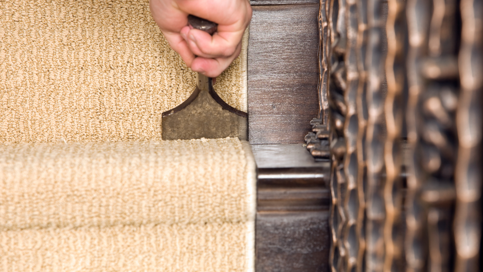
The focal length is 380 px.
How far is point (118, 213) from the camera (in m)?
0.347
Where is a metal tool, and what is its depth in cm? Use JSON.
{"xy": [204, 107], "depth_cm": 48.1}
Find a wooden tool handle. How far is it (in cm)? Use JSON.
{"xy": [202, 24], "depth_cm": 38.4}
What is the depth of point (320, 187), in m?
0.347
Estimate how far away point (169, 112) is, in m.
0.478
